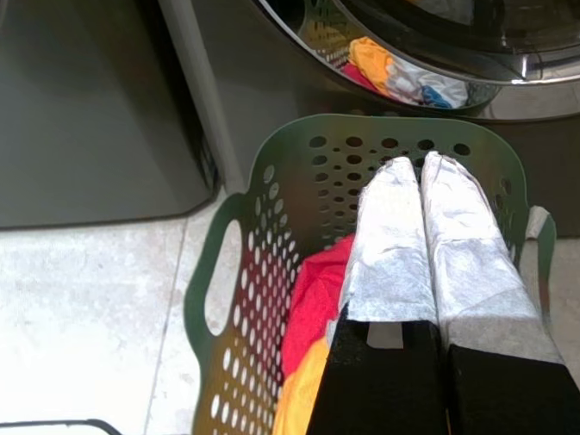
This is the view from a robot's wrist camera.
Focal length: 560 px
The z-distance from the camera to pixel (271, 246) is 65.9cm.
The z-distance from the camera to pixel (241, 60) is 57.7cm.
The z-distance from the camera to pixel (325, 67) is 55.9cm.
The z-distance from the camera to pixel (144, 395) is 79.5cm.
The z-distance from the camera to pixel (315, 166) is 65.9cm.
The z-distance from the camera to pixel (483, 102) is 53.6cm.
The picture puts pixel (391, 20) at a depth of 49.2cm.
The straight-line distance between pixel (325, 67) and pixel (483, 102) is 16.4cm.
